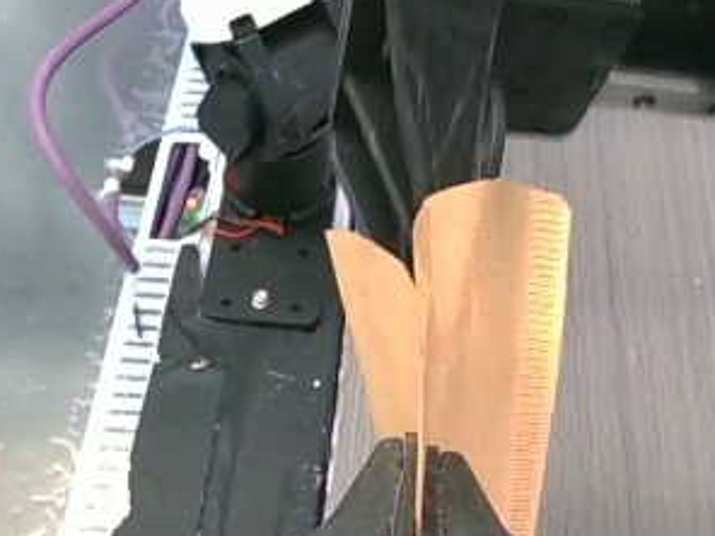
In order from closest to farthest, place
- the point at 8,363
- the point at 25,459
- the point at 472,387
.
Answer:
the point at 472,387, the point at 25,459, the point at 8,363

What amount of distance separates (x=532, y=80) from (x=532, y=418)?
0.268 ft

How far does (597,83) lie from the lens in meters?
0.210

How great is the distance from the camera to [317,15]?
1.616 ft

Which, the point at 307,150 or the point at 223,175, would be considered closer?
the point at 307,150

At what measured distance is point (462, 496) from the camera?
0.115 metres

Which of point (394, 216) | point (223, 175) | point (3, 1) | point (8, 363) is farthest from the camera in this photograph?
point (3, 1)

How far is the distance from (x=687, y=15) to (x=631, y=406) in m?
0.357

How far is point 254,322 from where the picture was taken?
0.550m

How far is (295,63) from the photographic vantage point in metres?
0.490

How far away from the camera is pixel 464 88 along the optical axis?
0.167 metres

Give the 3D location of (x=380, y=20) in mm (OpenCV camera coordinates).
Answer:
(5, -47, 186)

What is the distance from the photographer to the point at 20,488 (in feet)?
1.623

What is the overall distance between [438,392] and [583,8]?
0.277ft

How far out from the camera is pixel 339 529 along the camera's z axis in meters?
0.104

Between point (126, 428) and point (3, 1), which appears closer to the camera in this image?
point (126, 428)

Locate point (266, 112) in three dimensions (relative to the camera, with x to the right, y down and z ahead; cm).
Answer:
(-4.5, -7.7, 49.0)

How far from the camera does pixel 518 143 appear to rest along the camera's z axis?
643 millimetres

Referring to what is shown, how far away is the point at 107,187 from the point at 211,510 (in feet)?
0.734

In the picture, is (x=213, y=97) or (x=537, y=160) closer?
(x=213, y=97)

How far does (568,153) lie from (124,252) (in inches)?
11.66

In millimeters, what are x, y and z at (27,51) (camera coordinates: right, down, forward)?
(-224, -146, 682)

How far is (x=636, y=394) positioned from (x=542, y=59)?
14.51 inches
